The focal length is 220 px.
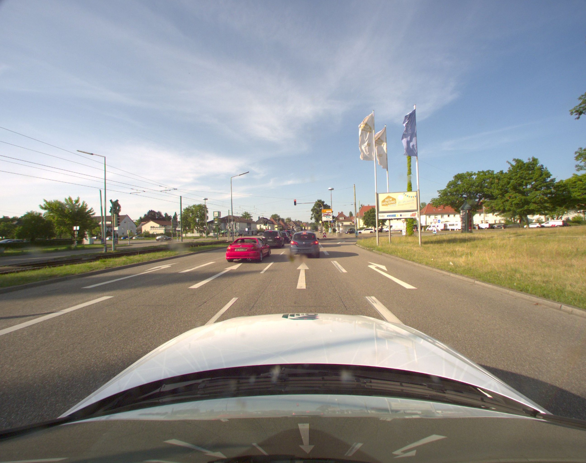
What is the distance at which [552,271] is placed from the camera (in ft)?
23.2

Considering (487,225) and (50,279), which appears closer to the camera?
(50,279)

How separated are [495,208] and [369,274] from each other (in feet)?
138

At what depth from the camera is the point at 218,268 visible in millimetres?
9209

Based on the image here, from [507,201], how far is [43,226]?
268 feet

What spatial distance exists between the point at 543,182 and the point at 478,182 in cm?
1423

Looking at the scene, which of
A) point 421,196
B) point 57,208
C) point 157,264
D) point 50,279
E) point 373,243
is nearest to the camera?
point 50,279

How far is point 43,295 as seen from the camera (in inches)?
214

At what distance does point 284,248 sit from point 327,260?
8.58 m

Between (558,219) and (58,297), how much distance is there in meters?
109

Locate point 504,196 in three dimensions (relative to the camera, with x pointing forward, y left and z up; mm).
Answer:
(37994, -35967, 5817)

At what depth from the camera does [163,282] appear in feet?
22.0

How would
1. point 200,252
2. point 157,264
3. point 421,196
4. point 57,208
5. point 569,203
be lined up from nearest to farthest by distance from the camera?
point 157,264 < point 200,252 < point 421,196 < point 569,203 < point 57,208

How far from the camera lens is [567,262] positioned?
27.8 ft

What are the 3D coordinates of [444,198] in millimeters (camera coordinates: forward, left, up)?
(50659, -34151, 7153)

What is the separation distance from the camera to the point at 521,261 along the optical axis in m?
9.07

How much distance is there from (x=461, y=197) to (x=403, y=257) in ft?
173

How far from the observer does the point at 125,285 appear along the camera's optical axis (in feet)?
20.8

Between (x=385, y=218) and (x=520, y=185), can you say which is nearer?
(x=385, y=218)

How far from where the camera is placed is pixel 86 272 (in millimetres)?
7913

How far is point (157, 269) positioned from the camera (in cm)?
898

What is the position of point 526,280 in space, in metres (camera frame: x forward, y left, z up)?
(5.99, -6.27, -1.35)
